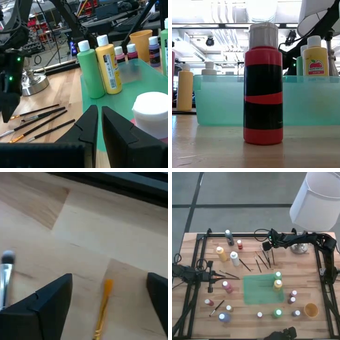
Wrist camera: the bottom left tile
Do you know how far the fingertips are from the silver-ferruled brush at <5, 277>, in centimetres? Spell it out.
Nine centimetres.
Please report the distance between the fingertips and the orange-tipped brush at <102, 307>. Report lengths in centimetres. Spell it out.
Two centimetres.
